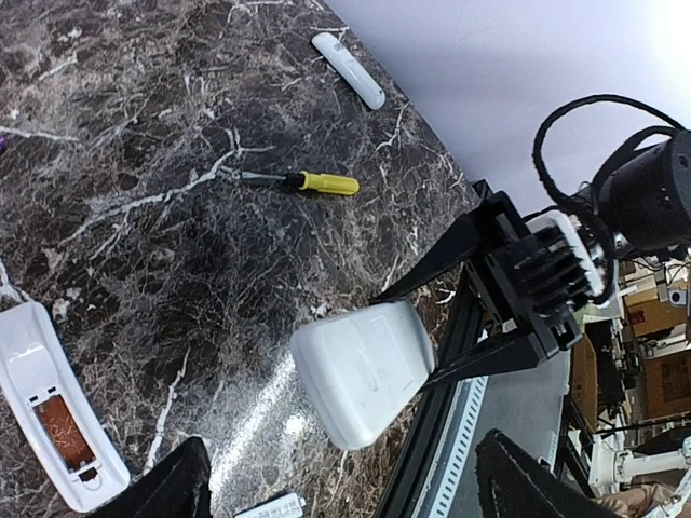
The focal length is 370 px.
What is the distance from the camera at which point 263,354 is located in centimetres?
29.3

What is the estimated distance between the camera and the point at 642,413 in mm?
2821

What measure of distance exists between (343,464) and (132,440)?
0.624ft

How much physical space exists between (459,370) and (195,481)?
15.8 centimetres

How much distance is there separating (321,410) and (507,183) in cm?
71.3

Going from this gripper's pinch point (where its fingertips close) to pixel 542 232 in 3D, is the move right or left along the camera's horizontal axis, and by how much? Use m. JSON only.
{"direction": "right", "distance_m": 0.072}

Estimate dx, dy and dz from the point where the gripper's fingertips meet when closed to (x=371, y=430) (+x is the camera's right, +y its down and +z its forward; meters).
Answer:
(0.011, 0.010, 0.038)

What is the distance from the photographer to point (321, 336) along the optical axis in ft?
0.449

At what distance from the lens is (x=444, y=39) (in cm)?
56.8

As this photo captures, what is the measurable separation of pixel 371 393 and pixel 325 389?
0.083 ft

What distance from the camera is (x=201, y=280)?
0.276 m

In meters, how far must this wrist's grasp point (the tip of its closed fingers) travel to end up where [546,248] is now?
0.097

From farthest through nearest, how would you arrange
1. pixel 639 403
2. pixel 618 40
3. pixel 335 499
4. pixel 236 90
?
pixel 639 403
pixel 618 40
pixel 236 90
pixel 335 499

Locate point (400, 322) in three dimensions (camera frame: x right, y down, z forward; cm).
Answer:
(3.7, 3.5, 21.0)

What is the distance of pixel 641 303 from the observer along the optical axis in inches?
110.93

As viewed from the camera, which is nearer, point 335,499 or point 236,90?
point 335,499

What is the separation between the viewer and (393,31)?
1.936 ft

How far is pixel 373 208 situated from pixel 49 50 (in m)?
0.393

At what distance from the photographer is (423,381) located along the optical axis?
198 mm

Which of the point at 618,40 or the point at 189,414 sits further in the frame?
the point at 618,40

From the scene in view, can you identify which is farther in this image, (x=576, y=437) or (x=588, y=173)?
(x=576, y=437)

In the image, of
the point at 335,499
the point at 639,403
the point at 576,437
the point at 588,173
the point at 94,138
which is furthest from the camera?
the point at 639,403

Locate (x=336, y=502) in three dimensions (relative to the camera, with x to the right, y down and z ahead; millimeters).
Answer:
(0, 220, 289)

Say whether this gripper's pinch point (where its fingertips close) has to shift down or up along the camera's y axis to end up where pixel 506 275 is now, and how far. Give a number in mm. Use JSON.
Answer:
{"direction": "up", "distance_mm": 46}

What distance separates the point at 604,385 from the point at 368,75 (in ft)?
11.880

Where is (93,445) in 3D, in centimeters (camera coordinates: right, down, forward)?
(-14.6, 11.1, 17.1)

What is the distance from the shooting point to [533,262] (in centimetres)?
12.0
